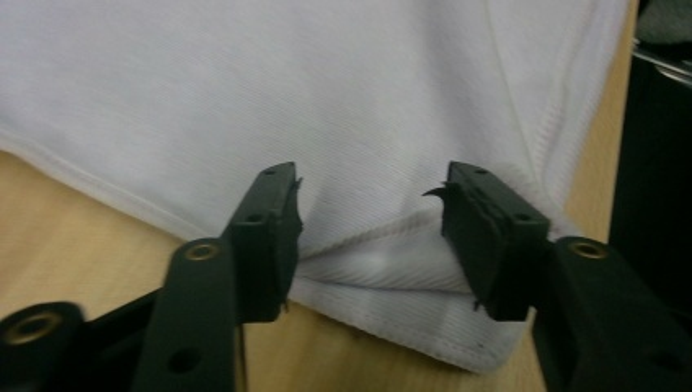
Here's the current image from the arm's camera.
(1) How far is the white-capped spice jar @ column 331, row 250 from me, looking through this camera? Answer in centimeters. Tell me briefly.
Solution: There isn't a white-capped spice jar in this view.
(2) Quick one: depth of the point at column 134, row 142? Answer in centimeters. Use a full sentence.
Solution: Looking through the camera, the point at column 134, row 142 is about 12.5 cm away.
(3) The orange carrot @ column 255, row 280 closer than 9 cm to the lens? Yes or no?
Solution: There isn't an orange carrot in this view.
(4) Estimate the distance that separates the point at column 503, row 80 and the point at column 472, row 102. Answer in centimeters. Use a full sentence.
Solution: Between the point at column 503, row 80 and the point at column 472, row 102, the distance is 1.7 cm.
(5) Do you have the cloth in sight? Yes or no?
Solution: yes
